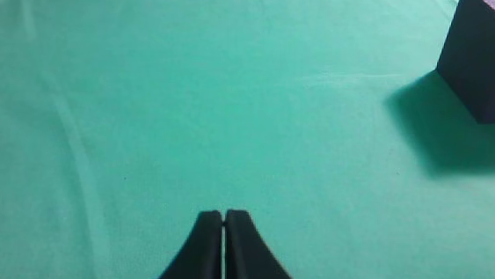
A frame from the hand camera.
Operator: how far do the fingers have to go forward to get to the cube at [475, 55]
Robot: The cube at [475, 55] is 22.6 cm ahead.
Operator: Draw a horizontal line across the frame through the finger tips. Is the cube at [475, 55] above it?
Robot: Yes.
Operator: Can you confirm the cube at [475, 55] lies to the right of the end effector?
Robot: Yes.
